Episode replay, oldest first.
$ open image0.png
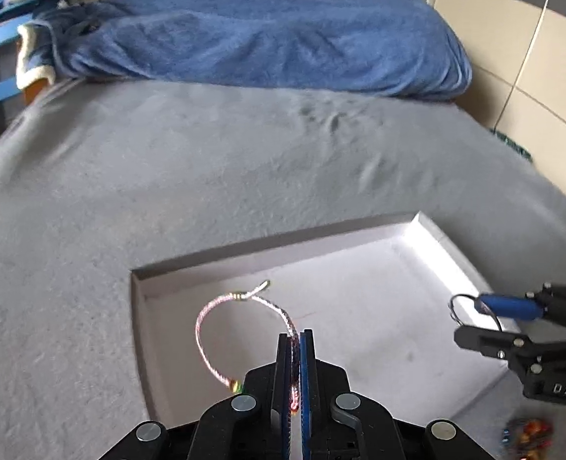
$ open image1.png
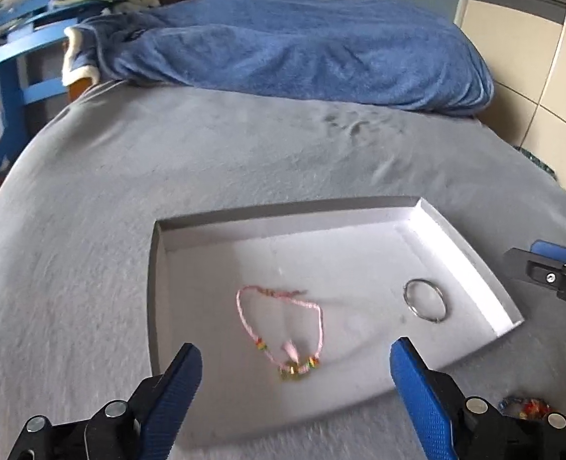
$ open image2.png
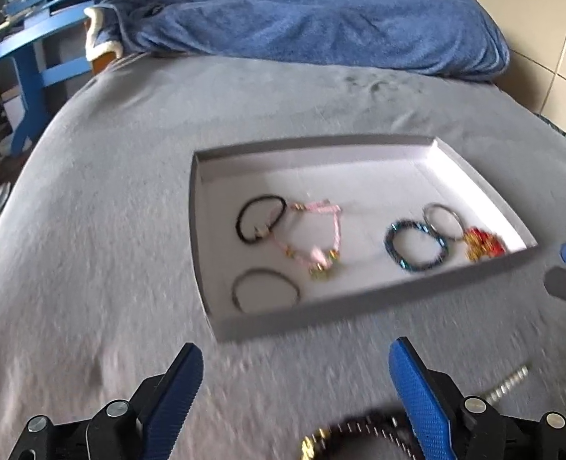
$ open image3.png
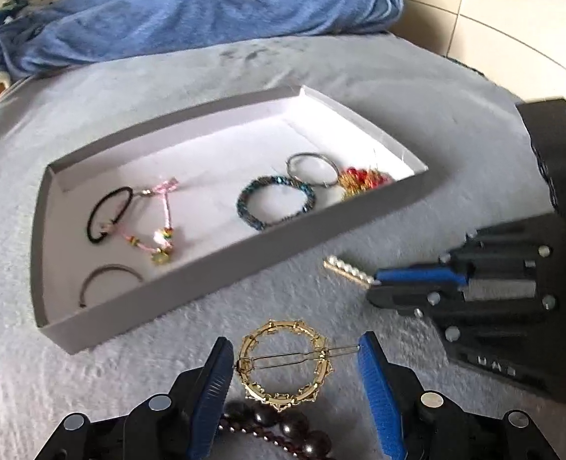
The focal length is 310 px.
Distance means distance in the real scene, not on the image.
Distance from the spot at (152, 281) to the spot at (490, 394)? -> About 8in apart.
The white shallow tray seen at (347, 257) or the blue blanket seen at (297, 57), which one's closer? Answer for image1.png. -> That's the white shallow tray.
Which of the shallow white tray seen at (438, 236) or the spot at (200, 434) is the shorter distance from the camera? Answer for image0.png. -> It's the spot at (200, 434).
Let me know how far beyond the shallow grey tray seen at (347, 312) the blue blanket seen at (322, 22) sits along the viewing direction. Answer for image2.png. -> by 22in
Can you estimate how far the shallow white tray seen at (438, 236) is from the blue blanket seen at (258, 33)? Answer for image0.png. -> Somewhere around 28in.
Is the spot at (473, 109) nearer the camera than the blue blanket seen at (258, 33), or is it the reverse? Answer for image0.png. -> I'd say the blue blanket seen at (258, 33).
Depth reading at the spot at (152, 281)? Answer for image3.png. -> Depth: 6in.
